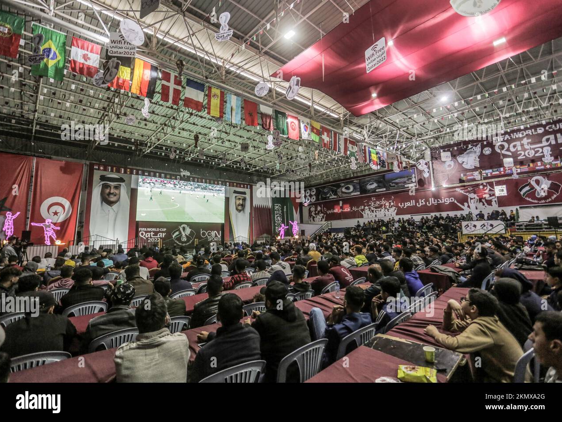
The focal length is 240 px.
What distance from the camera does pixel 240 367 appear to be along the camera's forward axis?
4.64 ft

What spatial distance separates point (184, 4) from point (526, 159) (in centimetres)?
1762

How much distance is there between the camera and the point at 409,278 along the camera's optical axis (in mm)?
3378

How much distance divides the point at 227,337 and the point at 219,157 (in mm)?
16509

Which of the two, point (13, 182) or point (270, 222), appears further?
point (270, 222)

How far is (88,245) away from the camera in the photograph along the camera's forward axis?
12.3 meters

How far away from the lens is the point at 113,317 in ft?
7.01

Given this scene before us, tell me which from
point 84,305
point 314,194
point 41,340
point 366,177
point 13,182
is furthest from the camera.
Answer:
point 314,194

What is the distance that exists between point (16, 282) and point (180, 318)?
265 cm

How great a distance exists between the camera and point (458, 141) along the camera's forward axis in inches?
617

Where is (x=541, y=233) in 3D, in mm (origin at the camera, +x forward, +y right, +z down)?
(11104, 11857, 1011)

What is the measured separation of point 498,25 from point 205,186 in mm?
15402

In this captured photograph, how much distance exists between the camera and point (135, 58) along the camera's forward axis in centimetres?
567

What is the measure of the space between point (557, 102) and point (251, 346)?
17.5 m

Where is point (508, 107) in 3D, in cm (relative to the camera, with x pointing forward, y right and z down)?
(1247, 1159, -526)

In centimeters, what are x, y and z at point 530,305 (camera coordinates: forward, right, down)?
(236, 241, 91)

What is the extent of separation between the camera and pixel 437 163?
16718mm

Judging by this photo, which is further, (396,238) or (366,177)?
(366,177)

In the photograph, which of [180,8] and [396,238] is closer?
[180,8]

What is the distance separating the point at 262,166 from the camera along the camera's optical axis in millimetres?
19027

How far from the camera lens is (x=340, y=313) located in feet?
7.87

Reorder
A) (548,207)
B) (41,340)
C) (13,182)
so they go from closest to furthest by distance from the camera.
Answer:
(41,340) < (13,182) < (548,207)

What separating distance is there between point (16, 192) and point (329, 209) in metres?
20.5
